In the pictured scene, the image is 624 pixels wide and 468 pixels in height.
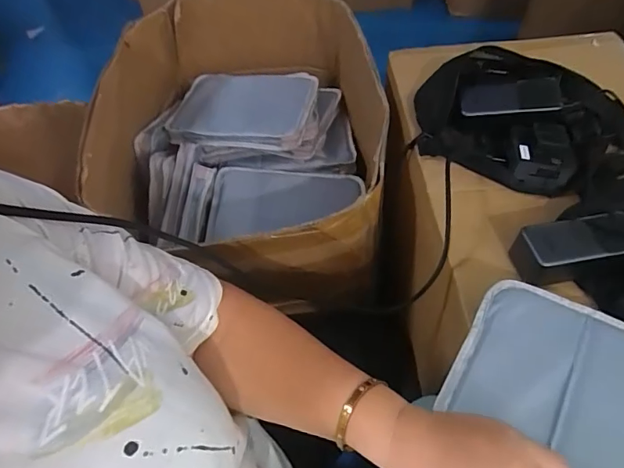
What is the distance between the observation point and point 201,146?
3.144ft

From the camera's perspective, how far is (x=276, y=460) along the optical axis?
1.553ft

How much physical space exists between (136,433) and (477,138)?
568 millimetres

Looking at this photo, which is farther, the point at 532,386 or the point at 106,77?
the point at 106,77

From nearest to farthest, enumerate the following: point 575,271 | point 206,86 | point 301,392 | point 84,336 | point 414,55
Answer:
point 84,336, point 301,392, point 575,271, point 414,55, point 206,86

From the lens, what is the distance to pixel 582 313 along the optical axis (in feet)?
1.382

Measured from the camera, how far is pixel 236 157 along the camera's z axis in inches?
38.34

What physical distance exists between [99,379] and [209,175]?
2.183 ft

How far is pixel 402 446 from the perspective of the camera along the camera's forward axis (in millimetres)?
313

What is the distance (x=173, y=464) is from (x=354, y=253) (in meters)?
0.456

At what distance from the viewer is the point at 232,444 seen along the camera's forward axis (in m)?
0.287

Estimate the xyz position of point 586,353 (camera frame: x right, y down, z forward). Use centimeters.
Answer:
(24.3, 10.5, 40.1)

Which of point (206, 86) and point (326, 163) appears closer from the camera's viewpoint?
point (326, 163)

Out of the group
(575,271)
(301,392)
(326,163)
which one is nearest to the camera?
(301,392)

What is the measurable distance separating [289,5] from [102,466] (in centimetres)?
99.1

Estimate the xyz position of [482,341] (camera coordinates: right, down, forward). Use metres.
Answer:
(0.158, 0.099, 0.420)

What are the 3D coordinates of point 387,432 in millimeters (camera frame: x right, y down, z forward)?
(52, 136, 319)

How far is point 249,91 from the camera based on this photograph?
1.022m

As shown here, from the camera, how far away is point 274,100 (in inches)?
38.87

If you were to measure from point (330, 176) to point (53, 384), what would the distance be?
744 millimetres

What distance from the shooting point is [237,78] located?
104.4cm

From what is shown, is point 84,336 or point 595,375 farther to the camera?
point 595,375

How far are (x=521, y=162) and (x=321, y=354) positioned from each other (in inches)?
14.36
